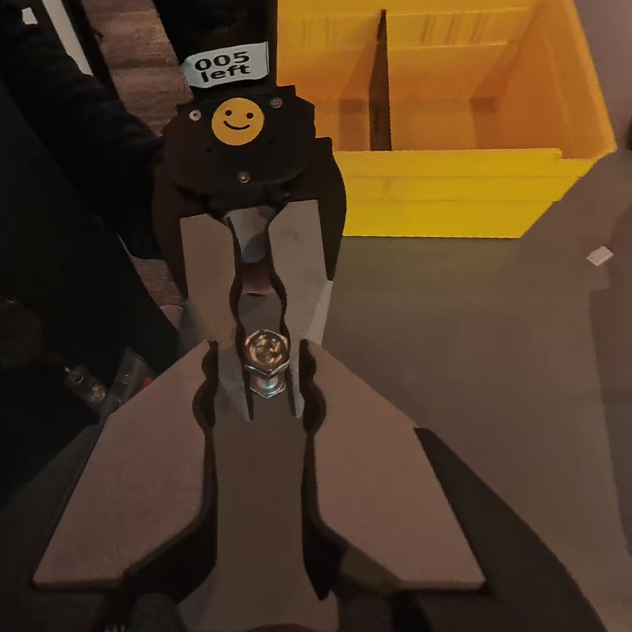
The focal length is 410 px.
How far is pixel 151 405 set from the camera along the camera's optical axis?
0.094m

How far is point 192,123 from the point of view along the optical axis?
216 millimetres

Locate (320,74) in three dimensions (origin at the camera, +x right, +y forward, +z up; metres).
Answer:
(-0.003, 0.489, 0.246)

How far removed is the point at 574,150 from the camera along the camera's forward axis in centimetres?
36.9

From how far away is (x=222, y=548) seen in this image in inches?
10.75

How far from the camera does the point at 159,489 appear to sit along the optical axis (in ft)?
0.231

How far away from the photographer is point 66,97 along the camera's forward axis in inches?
11.80

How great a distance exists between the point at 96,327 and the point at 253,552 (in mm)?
191

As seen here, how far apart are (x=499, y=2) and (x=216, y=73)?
0.356 meters

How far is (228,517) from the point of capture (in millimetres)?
285

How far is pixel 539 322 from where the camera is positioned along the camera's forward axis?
384mm

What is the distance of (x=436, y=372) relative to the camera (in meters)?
0.356

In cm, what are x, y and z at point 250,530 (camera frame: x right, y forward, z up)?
(-4.9, 28.1, -16.0)

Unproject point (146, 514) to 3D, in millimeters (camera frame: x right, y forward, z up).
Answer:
(-30, 65, -35)

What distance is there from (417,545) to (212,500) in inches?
1.44
